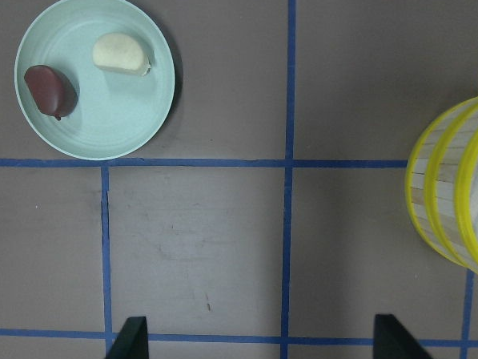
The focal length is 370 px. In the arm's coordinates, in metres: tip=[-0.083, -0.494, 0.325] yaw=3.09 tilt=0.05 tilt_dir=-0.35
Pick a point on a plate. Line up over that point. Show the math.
Plate: at (121, 110)
Going straight down, the gripper lands at: (250, 211)
Error right in the image ≈ -0.165 m
Error up in the image ≈ 0.134 m
Image right, in the arm's axes = (cos(yaw), sin(yaw)) = (cos(3.09), sin(3.09)) = (-0.999, 0.052)
Image up, in the arm's axes = (-sin(yaw), cos(yaw)) = (-0.052, -0.999)
Move = error right × image right + error up × image up = -0.165 × (-0.999, 0.052) + 0.134 × (-0.052, -0.999) = (0.158, -0.142) m
New position = tip + move = (-0.083, -0.494) + (0.158, -0.142) = (0.075, -0.636) m
Distance to move = √(0.158² + (-0.142)²) = 0.212 m
Lined up to begin with (within 0.02 m)? 0.212 ≥ 0.02, so no
